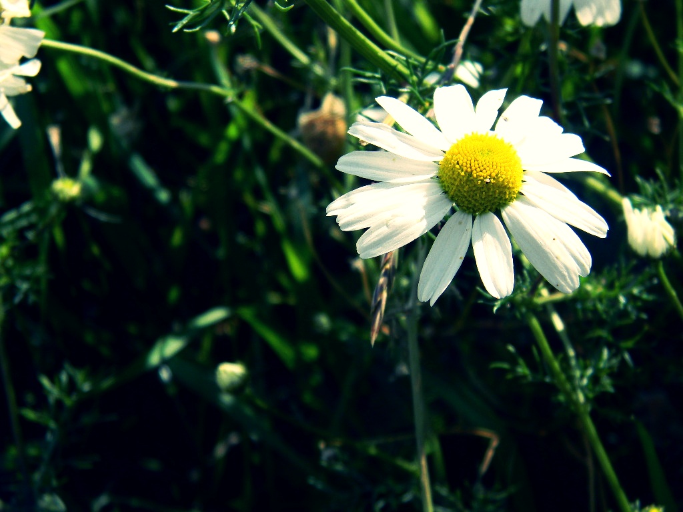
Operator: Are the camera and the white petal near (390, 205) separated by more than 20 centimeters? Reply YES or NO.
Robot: NO.
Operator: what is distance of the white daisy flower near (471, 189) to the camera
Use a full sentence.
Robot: The z-distance from the camera to the white daisy flower near (471, 189) is 13.6 centimeters.
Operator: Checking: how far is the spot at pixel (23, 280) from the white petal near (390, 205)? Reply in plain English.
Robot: Straight-line distance, the spot at pixel (23, 280) to the white petal near (390, 205): 9.6 centimeters.
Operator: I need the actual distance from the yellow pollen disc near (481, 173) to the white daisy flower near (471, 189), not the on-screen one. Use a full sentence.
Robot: In the real scene, the yellow pollen disc near (481, 173) and the white daisy flower near (471, 189) are separated by 0.3 centimeters, point to point.
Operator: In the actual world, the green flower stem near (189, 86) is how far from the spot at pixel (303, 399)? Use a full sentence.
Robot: The direct distance between the green flower stem near (189, 86) and the spot at pixel (303, 399) works out to 7.7 centimeters.
